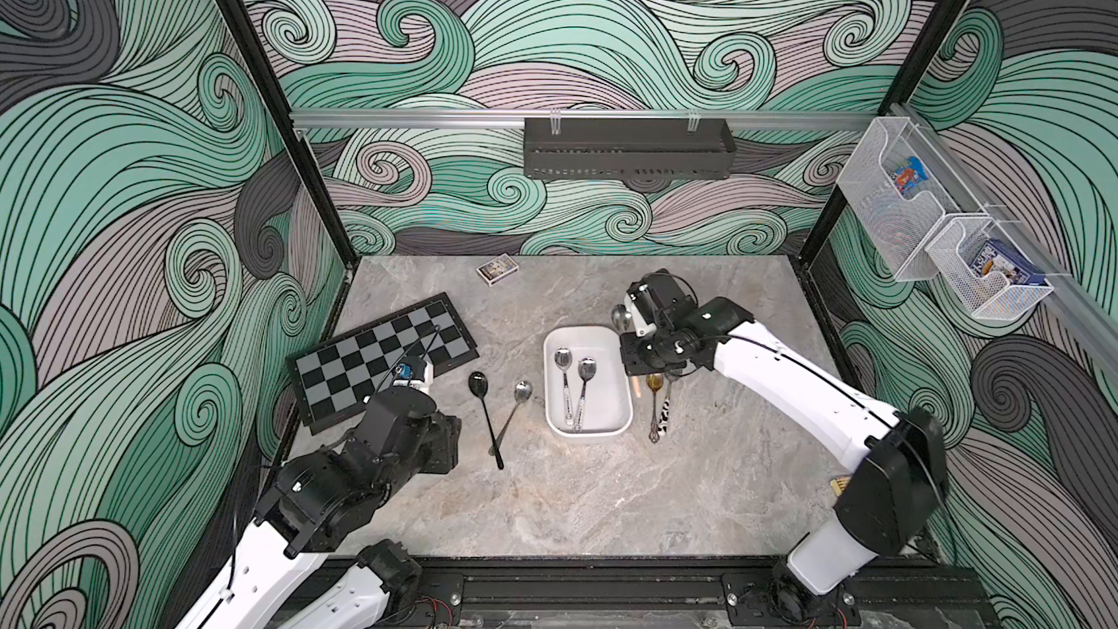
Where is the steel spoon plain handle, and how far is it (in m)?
(523, 390), 0.973 m
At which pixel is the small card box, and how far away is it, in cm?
(495, 270), 119.1 cm
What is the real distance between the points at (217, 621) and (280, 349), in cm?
66.4
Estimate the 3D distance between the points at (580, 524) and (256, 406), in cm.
63.5
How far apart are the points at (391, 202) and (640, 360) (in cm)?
74.8
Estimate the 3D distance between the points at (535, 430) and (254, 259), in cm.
61.9
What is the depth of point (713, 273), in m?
1.213
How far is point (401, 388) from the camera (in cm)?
53.2
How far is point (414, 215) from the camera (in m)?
1.169
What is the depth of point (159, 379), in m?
0.681
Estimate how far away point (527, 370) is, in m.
1.029
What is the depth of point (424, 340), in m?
1.032
